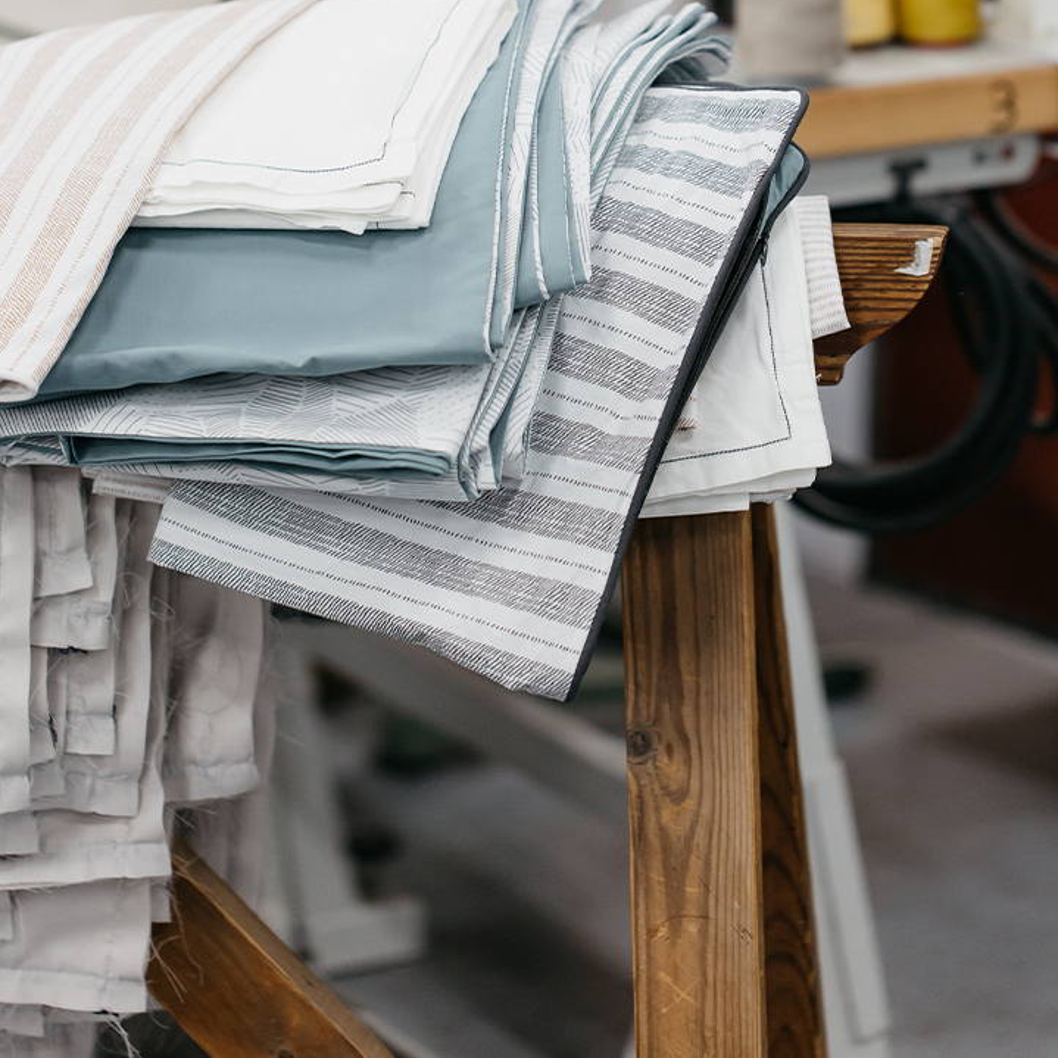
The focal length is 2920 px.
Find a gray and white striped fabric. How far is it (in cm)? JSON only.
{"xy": [571, 439], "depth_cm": 155.5}
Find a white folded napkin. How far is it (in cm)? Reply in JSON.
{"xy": [337, 116], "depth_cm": 159.6}
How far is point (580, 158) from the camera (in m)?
1.59
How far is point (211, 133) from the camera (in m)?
1.61
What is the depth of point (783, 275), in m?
1.60
